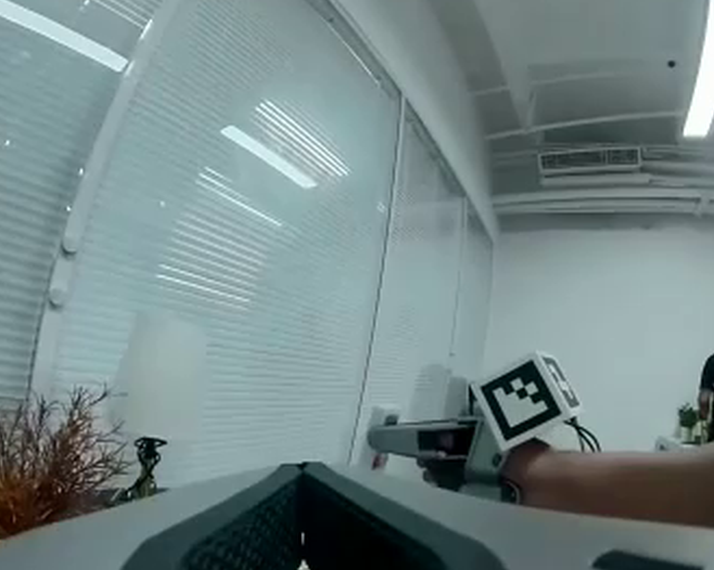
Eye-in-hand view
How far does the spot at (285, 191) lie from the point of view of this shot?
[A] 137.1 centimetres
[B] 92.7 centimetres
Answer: B
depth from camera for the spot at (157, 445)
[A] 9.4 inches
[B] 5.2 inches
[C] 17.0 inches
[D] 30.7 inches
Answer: C
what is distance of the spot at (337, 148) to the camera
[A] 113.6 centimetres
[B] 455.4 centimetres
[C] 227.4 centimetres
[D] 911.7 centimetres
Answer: A
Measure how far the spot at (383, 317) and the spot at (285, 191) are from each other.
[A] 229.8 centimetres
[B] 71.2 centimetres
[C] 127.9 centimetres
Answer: B
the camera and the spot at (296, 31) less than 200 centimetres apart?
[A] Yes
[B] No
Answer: A
